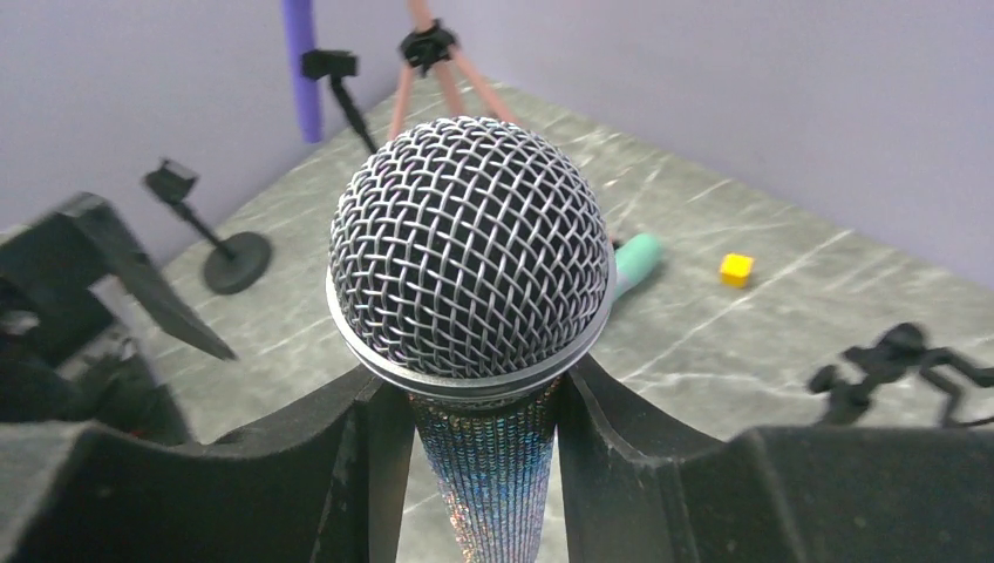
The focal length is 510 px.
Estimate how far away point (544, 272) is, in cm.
8.1
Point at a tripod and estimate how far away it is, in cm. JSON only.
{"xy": [429, 47], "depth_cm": 50.9}
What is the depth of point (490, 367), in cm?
8.5
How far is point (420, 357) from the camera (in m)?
0.08
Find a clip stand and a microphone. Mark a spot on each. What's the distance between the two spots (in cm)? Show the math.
Clip stand: pixel (236, 264), depth ≈ 78.1 cm
Microphone: pixel (470, 278), depth ≈ 7.8 cm
Gap in the image plane ≈ 41.2 cm
Depth gap = 78.1 - 7.8 = 70.3 cm
Distance = √(gap in the image plane² + depth gap²) = √(41.2² + 70.3²) = 81.5 cm
